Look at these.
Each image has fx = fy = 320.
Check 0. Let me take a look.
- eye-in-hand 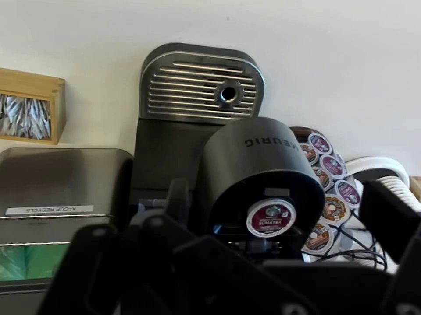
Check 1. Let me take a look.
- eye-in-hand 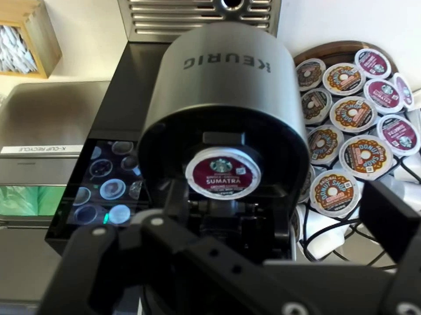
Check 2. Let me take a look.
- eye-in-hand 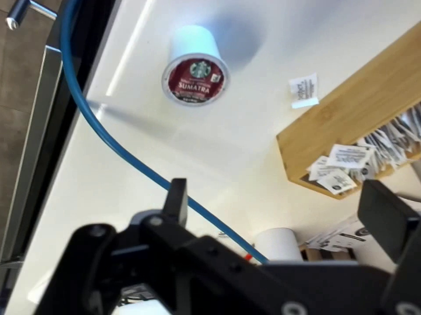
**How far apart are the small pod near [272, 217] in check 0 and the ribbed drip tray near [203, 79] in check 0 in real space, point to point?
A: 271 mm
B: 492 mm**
A

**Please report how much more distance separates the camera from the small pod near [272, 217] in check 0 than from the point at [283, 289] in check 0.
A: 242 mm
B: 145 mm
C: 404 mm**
A

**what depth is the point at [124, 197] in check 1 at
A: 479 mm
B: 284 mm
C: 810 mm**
B

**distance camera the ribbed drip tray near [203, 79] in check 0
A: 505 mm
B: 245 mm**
A

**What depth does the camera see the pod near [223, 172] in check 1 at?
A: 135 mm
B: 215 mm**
B

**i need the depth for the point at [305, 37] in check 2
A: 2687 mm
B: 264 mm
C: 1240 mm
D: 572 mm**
B

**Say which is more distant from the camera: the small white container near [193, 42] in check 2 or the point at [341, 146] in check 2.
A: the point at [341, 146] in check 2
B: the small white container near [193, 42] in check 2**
A

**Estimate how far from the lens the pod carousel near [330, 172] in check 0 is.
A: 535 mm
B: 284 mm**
A

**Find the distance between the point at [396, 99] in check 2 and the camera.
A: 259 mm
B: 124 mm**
A

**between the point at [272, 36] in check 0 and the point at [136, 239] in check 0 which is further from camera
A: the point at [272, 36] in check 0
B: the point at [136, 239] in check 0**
A

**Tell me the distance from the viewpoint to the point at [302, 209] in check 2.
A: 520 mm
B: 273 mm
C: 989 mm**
A

